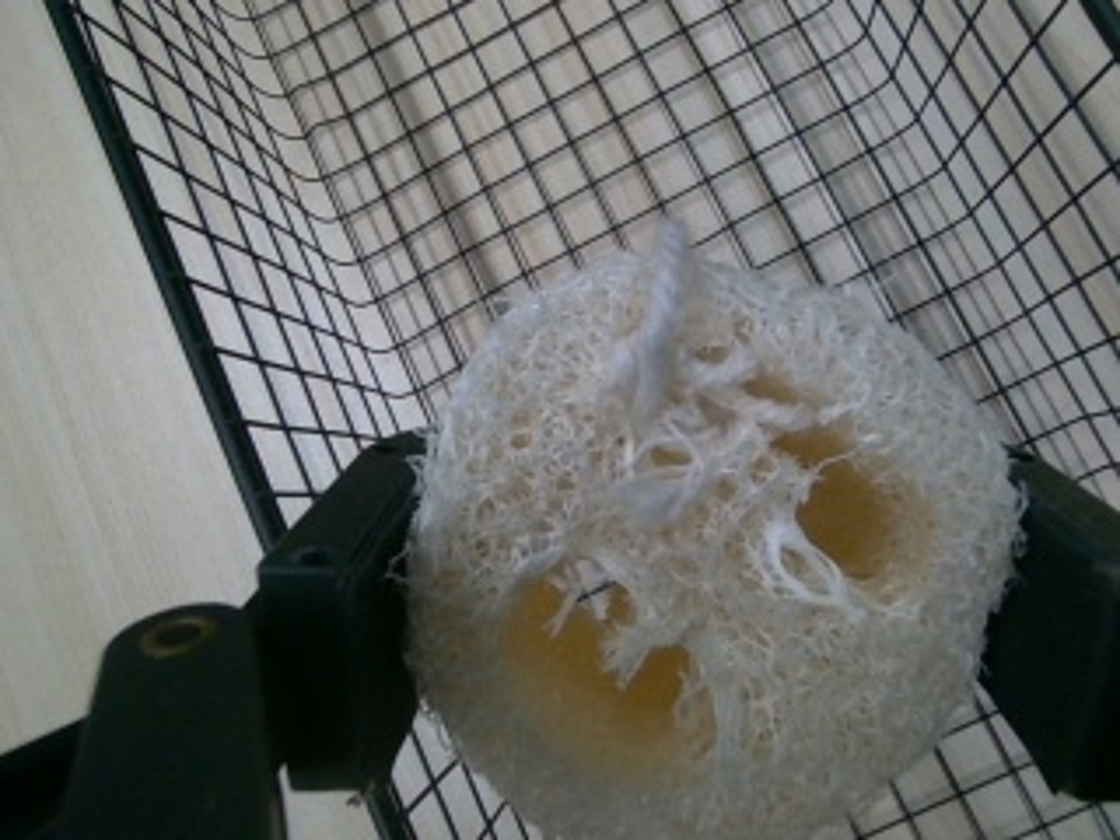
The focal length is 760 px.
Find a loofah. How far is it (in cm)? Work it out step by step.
Pixel: (712, 561)
Endpoints: (423, 464), (977, 660)
Size in pixels = sqrt((977 - 423)^2 + (660 - 464)^2) = 588 px
True size: about 5.1 cm
Depth = focal length * true size / size in pixels = 760 * 5.1 / 588 = 6.6 cm
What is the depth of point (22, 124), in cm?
22.0
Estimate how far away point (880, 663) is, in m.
0.063
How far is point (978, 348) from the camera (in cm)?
18.0
